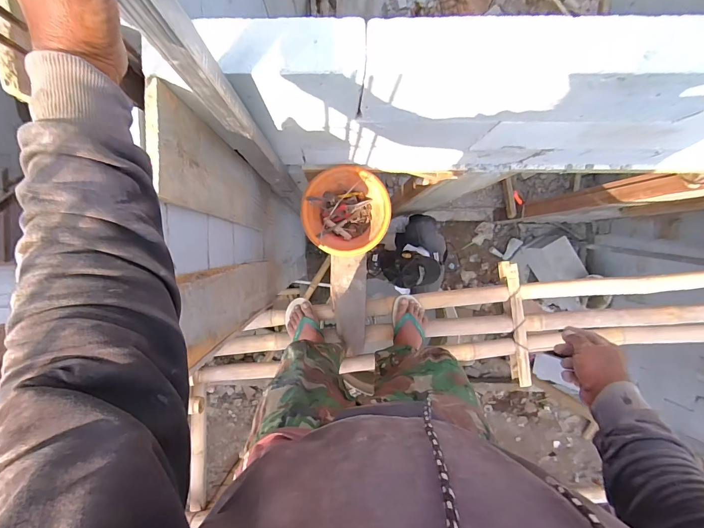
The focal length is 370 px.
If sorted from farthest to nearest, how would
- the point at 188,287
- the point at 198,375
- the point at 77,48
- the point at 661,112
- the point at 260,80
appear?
the point at 198,375
the point at 661,112
the point at 188,287
the point at 260,80
the point at 77,48

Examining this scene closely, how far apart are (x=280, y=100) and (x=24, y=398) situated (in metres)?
0.580

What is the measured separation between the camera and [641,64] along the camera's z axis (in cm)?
55.6

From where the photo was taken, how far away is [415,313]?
1.327 metres

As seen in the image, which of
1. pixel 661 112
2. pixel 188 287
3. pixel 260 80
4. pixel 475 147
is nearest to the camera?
pixel 260 80

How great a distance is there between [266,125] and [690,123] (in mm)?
844

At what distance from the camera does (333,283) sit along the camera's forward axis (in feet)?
4.251

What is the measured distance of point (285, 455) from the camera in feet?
1.024

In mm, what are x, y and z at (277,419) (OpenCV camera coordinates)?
(-121, 249, 567)

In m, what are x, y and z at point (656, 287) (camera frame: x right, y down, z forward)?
(1.056, 0.087, 1.364)

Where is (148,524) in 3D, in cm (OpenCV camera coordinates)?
(-10.9, 13.9, 18.2)

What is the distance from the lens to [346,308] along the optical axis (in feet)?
4.221

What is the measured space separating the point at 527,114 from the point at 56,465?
83.2 cm

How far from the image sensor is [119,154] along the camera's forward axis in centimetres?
26.7

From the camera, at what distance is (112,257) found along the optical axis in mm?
252

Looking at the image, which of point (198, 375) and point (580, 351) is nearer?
point (580, 351)

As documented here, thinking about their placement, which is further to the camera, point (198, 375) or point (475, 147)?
point (198, 375)

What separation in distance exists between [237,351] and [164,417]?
1075mm

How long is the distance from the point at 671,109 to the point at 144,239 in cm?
87.5

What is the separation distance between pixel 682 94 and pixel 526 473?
662 millimetres

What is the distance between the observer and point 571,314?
4.679 feet

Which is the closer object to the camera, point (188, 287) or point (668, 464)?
point (668, 464)

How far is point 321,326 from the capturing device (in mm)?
1308
